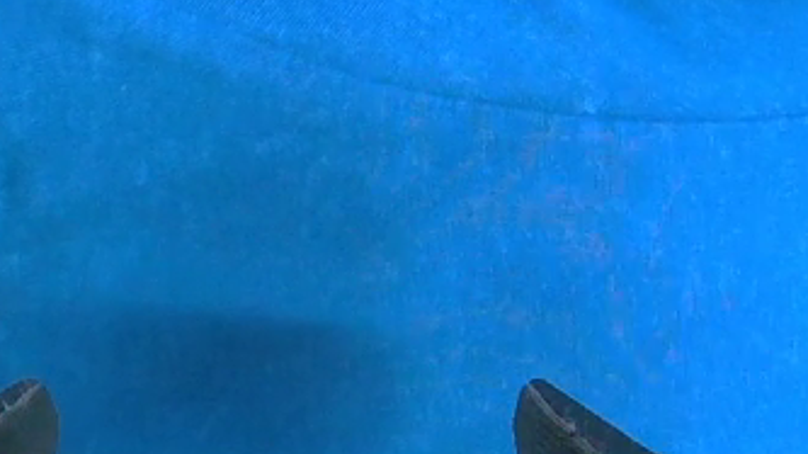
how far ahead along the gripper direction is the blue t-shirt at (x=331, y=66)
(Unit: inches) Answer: 2.4 in ahead.
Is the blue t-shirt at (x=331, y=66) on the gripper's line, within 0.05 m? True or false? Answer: true
